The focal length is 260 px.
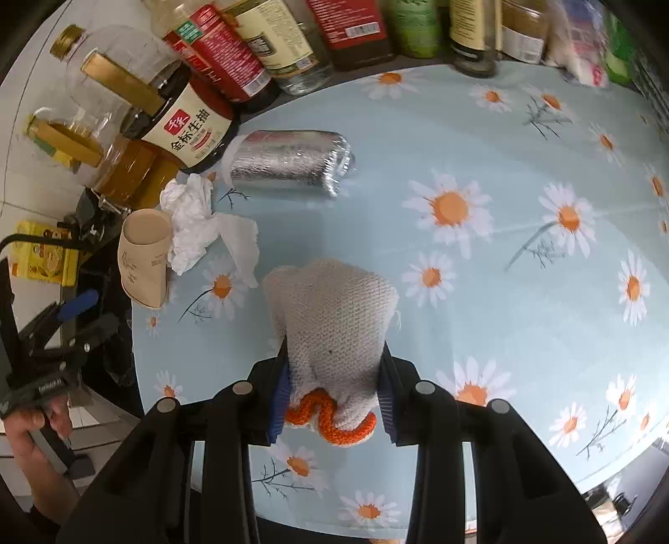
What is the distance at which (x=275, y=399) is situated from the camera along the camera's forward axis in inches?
2.94

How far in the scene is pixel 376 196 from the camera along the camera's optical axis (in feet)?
0.61

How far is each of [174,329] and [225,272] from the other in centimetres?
9.7

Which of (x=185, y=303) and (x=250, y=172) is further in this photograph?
(x=185, y=303)

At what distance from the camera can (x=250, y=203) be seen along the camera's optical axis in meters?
0.22

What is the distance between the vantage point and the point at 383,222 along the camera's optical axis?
180 mm

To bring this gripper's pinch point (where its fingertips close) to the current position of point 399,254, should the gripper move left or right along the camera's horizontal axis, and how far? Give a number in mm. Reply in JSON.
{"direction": "right", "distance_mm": 46}

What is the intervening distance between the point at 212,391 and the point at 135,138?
26.6 centimetres

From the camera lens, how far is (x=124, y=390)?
1.135ft

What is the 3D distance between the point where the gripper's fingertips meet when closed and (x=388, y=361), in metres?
0.04

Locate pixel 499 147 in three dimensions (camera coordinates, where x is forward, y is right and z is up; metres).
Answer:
(0.155, 0.136, 0.104)

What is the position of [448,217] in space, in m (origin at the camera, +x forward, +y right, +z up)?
(0.165, 0.083, 0.042)

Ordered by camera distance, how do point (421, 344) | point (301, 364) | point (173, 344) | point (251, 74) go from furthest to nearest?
point (173, 344) > point (251, 74) > point (421, 344) > point (301, 364)

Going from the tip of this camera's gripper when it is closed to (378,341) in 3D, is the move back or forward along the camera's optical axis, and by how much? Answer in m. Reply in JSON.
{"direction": "back", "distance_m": 0.032}

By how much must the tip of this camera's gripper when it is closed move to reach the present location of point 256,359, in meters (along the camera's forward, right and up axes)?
(0.070, -0.063, -0.032)

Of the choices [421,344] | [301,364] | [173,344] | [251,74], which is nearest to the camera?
[301,364]

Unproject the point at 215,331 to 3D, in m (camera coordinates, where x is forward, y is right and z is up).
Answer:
(0.218, -0.108, -0.050)

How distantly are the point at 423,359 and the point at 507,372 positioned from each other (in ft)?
0.21

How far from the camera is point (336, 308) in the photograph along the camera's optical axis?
9.7 centimetres

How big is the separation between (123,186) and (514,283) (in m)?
0.41

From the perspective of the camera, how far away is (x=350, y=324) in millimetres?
95

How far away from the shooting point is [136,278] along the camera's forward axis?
0.672ft

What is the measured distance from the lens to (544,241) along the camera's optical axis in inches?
5.40

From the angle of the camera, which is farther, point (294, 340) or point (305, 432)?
point (305, 432)

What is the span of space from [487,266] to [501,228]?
1.21 inches

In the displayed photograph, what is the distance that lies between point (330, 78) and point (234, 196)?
0.539 ft

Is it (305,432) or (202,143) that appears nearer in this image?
(305,432)
